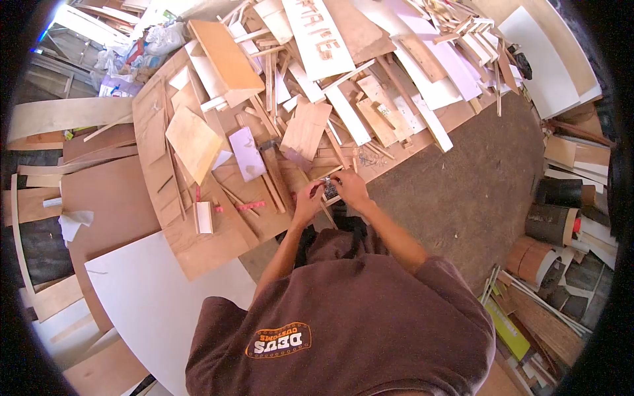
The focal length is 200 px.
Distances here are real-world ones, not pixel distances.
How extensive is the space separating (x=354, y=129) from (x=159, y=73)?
3.794 ft

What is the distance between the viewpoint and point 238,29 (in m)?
0.71

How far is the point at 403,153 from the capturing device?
2.246ft

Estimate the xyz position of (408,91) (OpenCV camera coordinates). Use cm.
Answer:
(35.4, -37.7, 64.6)

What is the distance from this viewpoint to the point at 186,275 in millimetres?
807

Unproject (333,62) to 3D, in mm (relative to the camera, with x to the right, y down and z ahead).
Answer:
(58, -395, 534)

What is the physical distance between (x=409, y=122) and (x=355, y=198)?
15.01 inches

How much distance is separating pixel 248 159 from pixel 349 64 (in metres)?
0.47

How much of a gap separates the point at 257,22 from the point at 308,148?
0.74m

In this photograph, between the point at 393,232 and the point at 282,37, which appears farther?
the point at 282,37

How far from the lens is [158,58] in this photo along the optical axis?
1404 millimetres

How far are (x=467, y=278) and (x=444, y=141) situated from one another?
1.41 metres

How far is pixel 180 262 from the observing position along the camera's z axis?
0.80 meters

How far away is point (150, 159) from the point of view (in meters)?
0.77

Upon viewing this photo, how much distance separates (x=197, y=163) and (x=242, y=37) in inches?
23.78

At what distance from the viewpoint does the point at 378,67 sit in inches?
25.22

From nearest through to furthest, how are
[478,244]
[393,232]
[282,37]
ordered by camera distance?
[393,232], [282,37], [478,244]

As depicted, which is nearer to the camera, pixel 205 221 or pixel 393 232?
pixel 393 232

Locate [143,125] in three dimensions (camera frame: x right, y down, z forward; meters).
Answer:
(-0.958, -0.363, 0.782)

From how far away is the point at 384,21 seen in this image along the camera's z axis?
628 mm

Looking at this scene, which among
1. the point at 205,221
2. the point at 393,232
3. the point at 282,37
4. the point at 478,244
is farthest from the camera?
the point at 478,244

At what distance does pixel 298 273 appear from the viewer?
38.8cm

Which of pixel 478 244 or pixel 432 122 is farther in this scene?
pixel 478 244
